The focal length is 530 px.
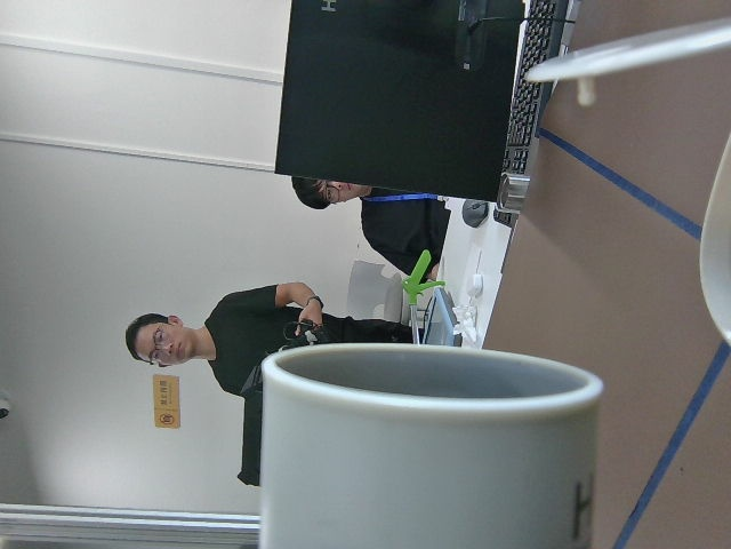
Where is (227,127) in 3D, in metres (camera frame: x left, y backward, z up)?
(0.683, -2.594, 0.712)

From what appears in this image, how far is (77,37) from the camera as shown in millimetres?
2421

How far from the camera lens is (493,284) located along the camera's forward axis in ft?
3.638

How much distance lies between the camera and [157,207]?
107.59 inches

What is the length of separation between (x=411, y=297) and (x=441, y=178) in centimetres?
76.9

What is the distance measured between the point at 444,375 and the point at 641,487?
37.2 cm

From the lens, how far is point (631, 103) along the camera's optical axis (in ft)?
1.685

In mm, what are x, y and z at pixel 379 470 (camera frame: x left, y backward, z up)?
(-3, -105, -39)

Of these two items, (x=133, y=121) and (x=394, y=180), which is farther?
(x=133, y=121)

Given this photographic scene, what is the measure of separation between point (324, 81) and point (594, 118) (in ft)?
1.121

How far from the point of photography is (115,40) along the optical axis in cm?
243.3

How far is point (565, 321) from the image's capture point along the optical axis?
598mm

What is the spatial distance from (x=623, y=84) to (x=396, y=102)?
0.293 meters

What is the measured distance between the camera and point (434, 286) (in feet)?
4.895

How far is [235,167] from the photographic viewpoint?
2674 millimetres

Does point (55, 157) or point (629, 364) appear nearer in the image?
point (629, 364)

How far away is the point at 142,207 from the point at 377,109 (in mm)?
2330

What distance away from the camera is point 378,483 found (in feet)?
0.344

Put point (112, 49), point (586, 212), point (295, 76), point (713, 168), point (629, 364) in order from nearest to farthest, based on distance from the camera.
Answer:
point (713, 168) → point (629, 364) → point (586, 212) → point (295, 76) → point (112, 49)

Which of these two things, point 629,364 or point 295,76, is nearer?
point 629,364

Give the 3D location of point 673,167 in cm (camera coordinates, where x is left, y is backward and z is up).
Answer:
(-25.8, -44.4, 8.9)

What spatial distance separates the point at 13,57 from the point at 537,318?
2.769m

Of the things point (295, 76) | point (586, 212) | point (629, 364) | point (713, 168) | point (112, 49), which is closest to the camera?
point (713, 168)
